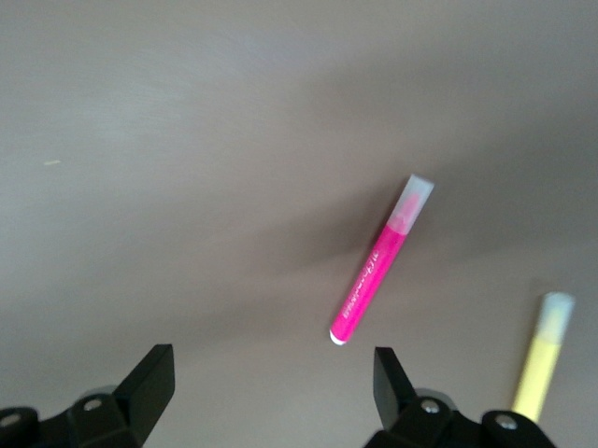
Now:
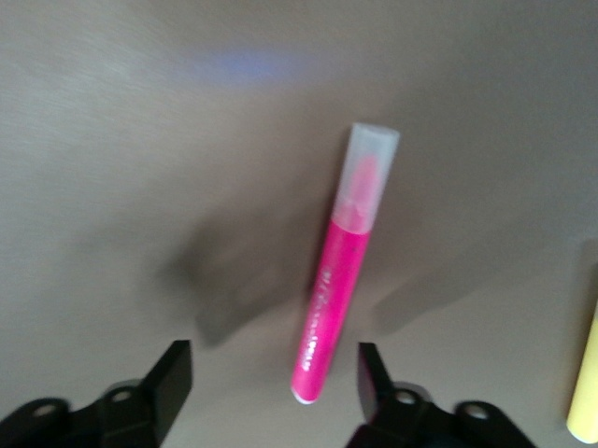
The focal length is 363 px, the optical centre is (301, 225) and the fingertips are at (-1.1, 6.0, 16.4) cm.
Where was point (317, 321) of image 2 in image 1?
[361, 284]
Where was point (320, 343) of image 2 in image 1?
[359, 301]
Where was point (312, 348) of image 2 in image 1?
[353, 302]
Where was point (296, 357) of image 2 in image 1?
[341, 308]
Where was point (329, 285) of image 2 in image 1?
[375, 262]
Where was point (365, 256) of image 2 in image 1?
[401, 247]
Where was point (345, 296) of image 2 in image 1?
[383, 270]
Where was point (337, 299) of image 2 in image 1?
[378, 271]
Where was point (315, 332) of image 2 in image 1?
[358, 292]
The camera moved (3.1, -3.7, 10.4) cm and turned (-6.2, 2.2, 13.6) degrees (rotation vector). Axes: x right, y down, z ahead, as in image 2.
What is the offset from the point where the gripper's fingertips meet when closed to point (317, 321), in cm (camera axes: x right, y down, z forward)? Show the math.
Same point in image 1: (361, 284)
Lens distortion: small
Corrected for the turn = (361, 284) rotated by (6.2, -2.2, -13.6) degrees = (354, 231)
Disparity in y = 231 − 321 = -90 px
Pixels from centre = 231 − 225 = 6 px
Depth = (focal length × move down − pixels from centre × move ahead) ÷ disparity = (363 × (-3.7) − 6 × 10.4) ÷ (-90) = (-1343.1 − 62.4) ÷ (-90) = -1405.5 ÷ (-90) = 15.6 cm
Right of the camera = (x − centre x) × depth ÷ focal length = (317 − 301) × 15.6 ÷ 363 = 0.7 cm
Down from the camera = (y − centre y) × depth ÷ focal length = (321 − 225) × 15.6 ÷ 363 = 4.1 cm
From the fingertips = (right, down, depth) − fingertips = (0.7, 4.1, 15.6) − (-1.1, 6.0, 16.4) = (1.8, -1.9, -0.8) cm
Would the fingertips close on that exact spot? no
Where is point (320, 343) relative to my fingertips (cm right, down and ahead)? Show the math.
Same point in image 1: (359, 301)
Lens distortion: small
Corrected for the turn = (359, 301) rotated by (6.2, -2.2, -13.6) degrees = (355, 247)
Disparity in y = 247 − 343 = -96 px
Pixels from centre = 247 − 225 = 22 px
Depth = (focal length × move down − pixels from centre × move ahead) ÷ disparity = (363 × (-3.7) − 22 × 10.4) ÷ (-96) = (-1343.1 − 228.8) ÷ (-96) = -1571.9 ÷ (-96) = 16.4 cm
Right of the camera = (x − centre x) × depth ÷ focal length = (320 − 301) × 16.4 ÷ 363 = 0.9 cm
Down from the camera = (y − centre y) × depth ÷ focal length = (343 − 225) × 16.4 ÷ 363 = 5.3 cm
From the fingertips = (right, down, depth) − fingertips = (0.9, 5.3, 16.4) − (-1.1, 6.0, 16.4) = (2.0, -0.7, 0.0) cm
Would the fingertips close on that exact spot? yes
